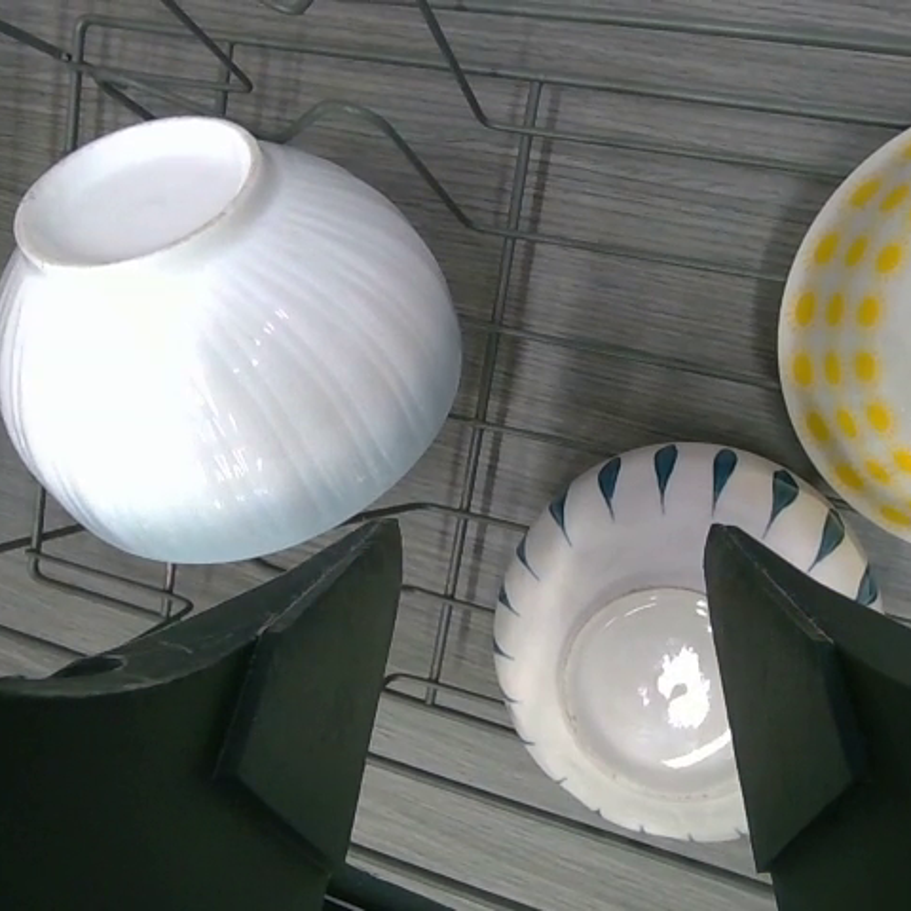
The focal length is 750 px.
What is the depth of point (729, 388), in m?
0.241
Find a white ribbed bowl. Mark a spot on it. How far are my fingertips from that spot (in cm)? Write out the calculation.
Where the fingertips would meet: pixel (548, 544), depth ~ 14.9 cm
White ribbed bowl: pixel (224, 327), depth ~ 15.5 cm
Ahead = object depth - fingertip depth = 15.5 - 14.9 = 0.6 cm
Right of the fingertips ~ -6.8 cm
Down from the fingertips ~ -4.5 cm
Total distance = sqrt(ahead**2 + right**2 + down**2) = sqrt(0.6**2 + (-6.8)**2 + (-4.5)**2) = 8.2 cm
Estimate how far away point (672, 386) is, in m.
0.245
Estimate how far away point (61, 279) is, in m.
0.152
